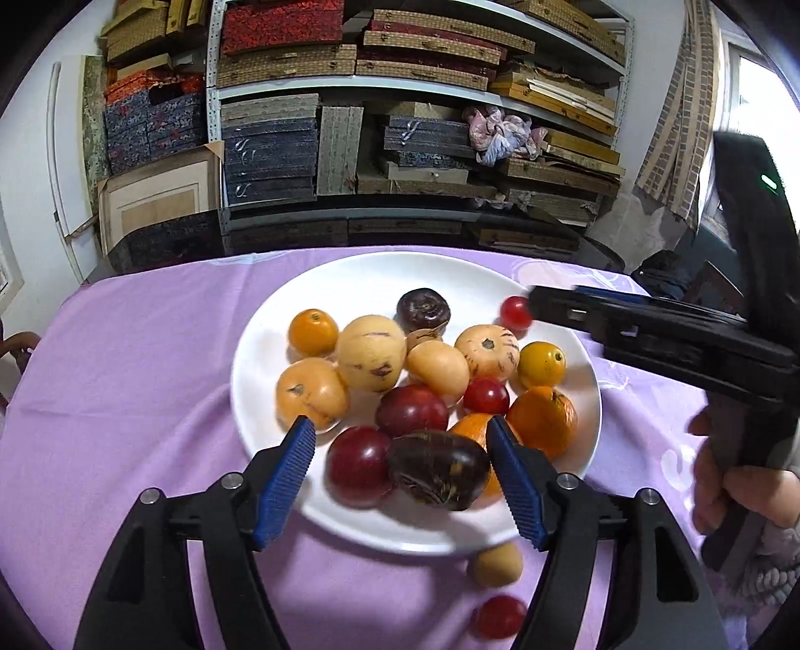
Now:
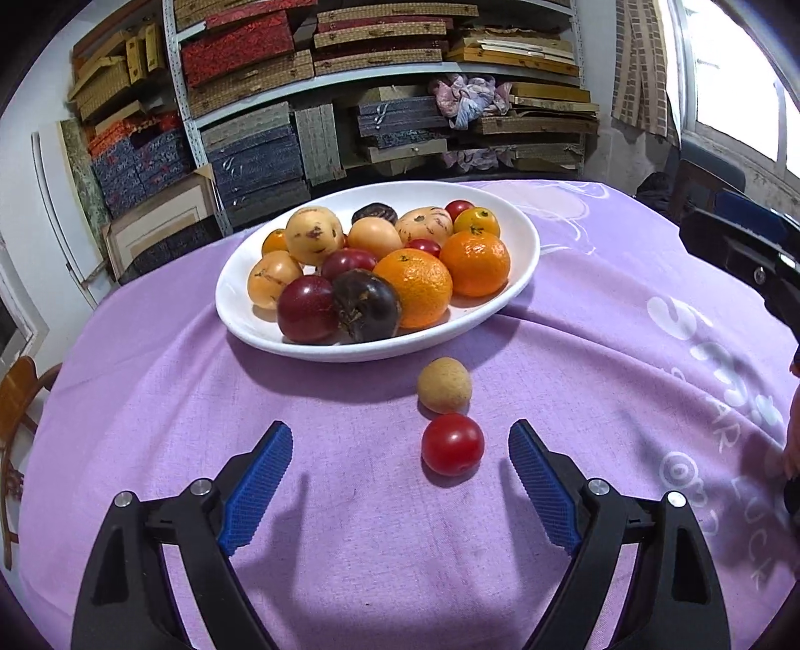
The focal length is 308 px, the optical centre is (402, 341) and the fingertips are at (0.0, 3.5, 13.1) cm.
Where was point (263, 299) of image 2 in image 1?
[290, 416]
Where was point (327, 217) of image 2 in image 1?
[397, 345]
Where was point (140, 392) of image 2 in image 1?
[132, 497]
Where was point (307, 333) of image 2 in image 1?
[357, 499]
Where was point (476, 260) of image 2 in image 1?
[551, 432]
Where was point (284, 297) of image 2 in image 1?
[339, 455]
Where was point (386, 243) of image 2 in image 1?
[456, 384]
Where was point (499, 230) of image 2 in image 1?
[565, 375]
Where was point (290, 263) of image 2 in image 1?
[338, 387]
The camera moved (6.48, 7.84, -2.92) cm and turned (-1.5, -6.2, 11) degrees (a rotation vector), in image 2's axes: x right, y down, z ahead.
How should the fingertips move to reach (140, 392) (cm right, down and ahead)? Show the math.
In image 1: (132, 497)
Lens distortion: too large to triangulate
Depth by eye ≈ 16.7 cm
Right of the camera ≈ -19.7 cm
Down from the camera ≈ 3.9 cm
From the fingertips = (right, down, depth) − fingertips = (-19.7, 3.9, 16.7) − (0.0, 3.5, 13.1) = (-19.7, 0.4, 3.6) cm
Would closing now pinch that exact spot? no
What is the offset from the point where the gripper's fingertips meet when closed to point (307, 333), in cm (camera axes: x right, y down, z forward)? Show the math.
In image 1: (357, 499)
Lens distortion: too large to triangulate
Depth by eye ≈ 16.9 cm
Right of the camera = (x − centre x) × depth / focal length = (307 − 402) × 16.9 / 308 = -5.2 cm
Down from the camera = (y − centre y) × depth / focal length = (333 − 341) × 16.9 / 308 = -0.4 cm
From the fingertips = (right, down, depth) − fingertips = (-5.2, -0.4, 16.9) − (0.0, 3.5, 13.1) = (-5.2, -3.9, 3.8) cm
Would closing now pinch that exact spot? no
